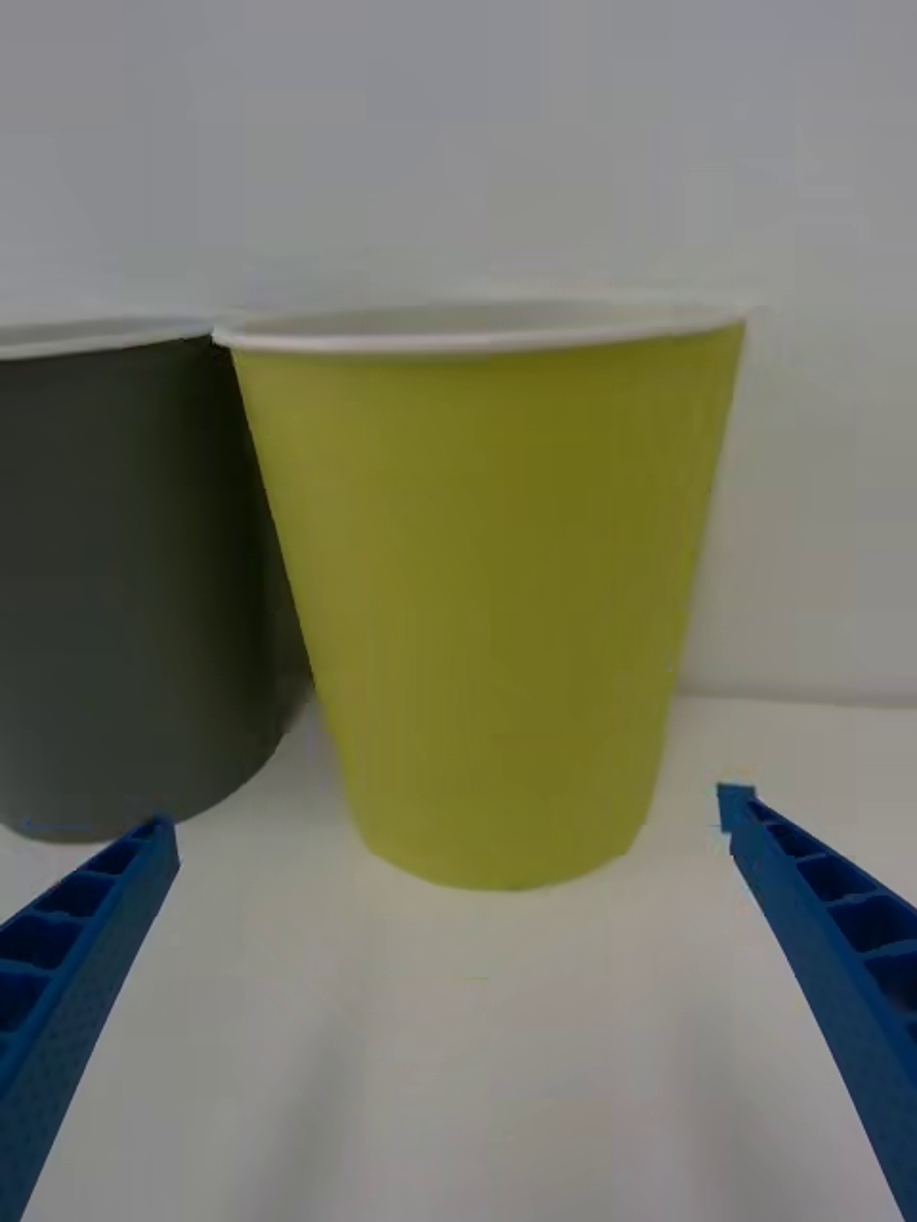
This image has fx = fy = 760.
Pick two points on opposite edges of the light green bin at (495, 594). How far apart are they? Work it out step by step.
True span ≈ 28.4 cm
Edges: (478, 305), (522, 888)
Span in pixels = √((522 − 478)² + (888 − 305)²) = 585 px
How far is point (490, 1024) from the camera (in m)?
0.264
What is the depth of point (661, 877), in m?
0.323
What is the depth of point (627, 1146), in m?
0.225
